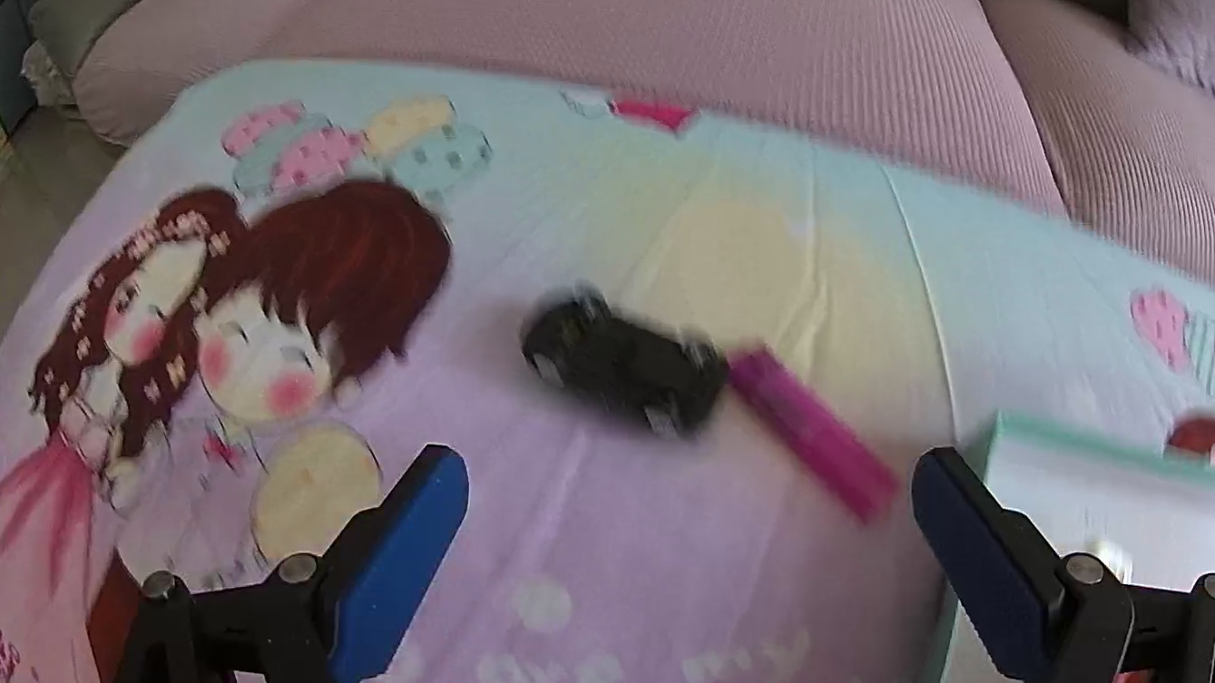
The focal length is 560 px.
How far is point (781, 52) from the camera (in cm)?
37.2
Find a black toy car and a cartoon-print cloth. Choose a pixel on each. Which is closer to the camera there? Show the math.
Black toy car: pixel (666, 383), depth ≈ 18.5 cm
Cartoon-print cloth: pixel (655, 645), depth ≈ 15.6 cm
Depths: 15.6 < 18.5
Closer to the camera: cartoon-print cloth
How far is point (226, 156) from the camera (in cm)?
26.8
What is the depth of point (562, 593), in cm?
16.4
